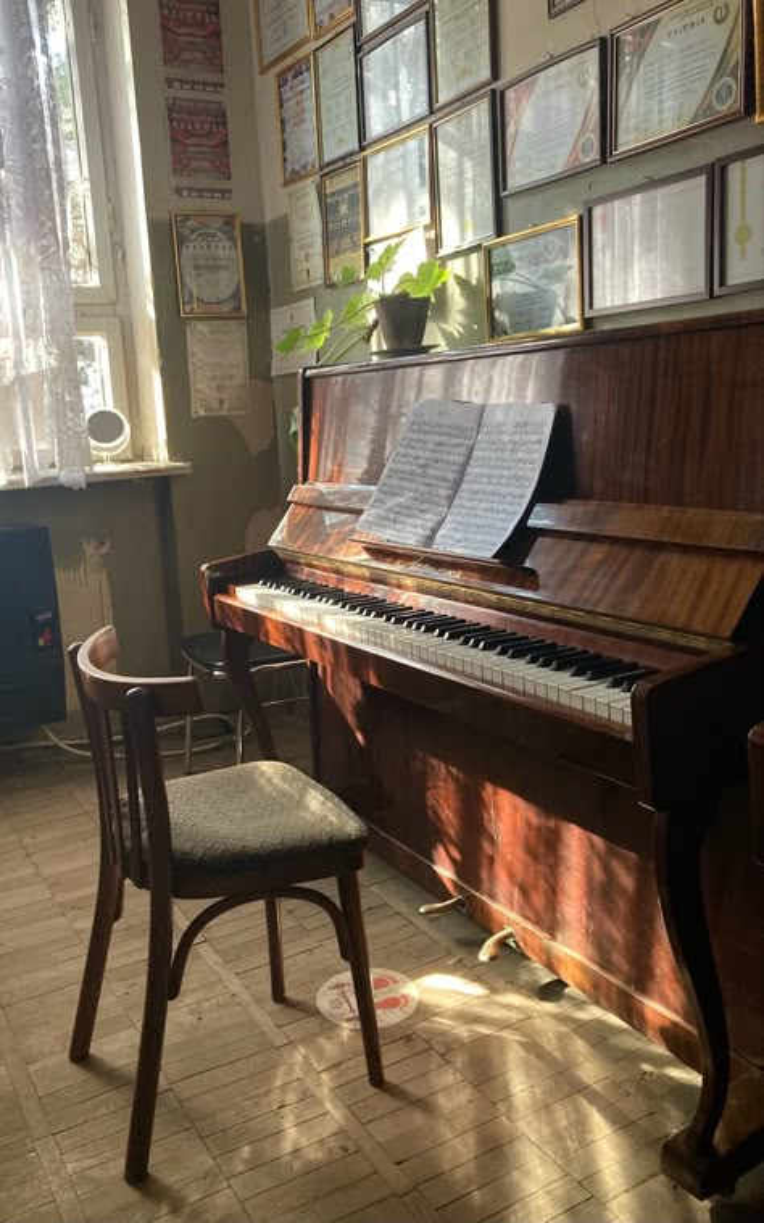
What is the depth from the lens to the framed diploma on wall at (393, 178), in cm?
287.1
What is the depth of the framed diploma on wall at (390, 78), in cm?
280.5
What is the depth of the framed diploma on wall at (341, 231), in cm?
317.0
